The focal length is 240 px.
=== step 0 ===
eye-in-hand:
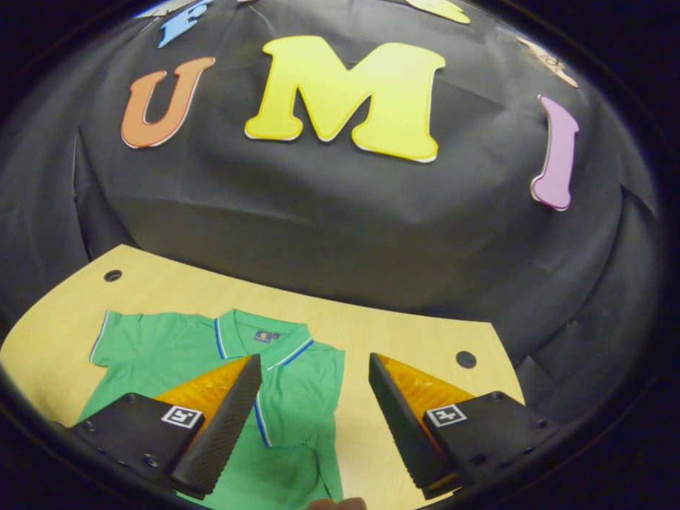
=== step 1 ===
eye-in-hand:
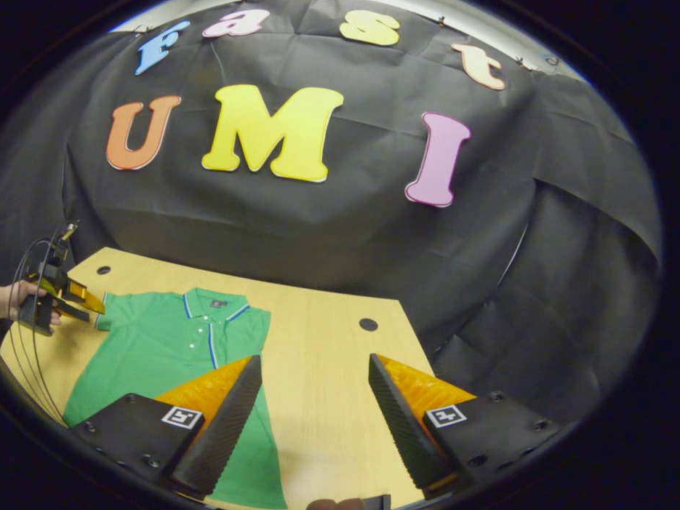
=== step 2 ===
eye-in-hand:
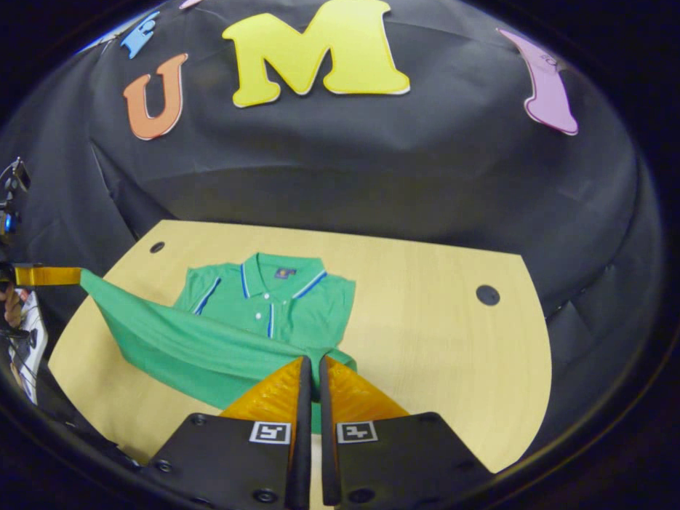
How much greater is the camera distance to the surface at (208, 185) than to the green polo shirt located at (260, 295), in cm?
12.3

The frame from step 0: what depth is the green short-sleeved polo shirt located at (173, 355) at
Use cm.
27.4

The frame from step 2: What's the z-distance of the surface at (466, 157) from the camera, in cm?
35.2

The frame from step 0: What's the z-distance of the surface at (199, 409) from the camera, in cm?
6.6

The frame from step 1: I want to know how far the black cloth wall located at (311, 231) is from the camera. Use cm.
63.8

